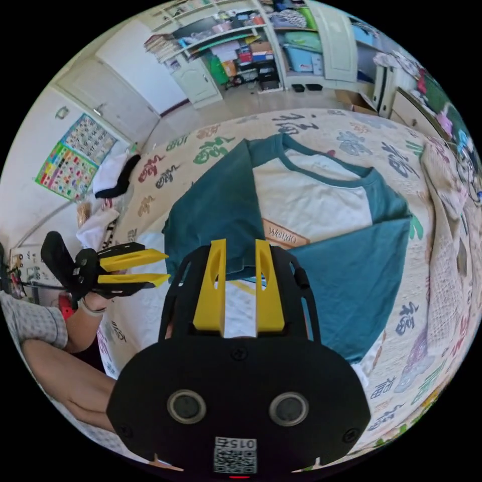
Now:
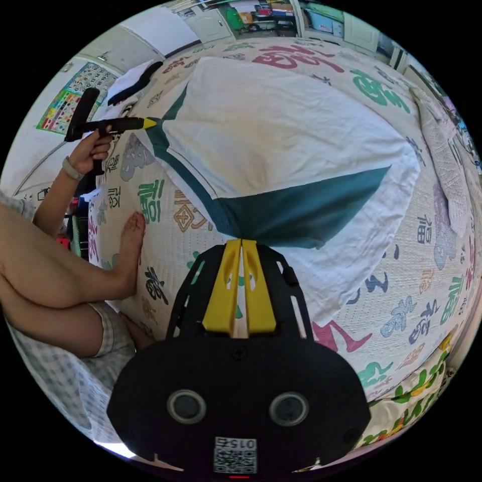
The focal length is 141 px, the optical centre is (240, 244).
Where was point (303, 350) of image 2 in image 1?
on the gripper
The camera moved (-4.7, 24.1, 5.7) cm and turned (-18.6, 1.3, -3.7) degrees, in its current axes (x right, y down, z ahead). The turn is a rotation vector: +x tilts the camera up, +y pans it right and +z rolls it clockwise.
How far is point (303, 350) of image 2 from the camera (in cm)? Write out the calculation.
In image 1: it moves with the camera, so can't triangulate
Depth ≈ 4.3 cm
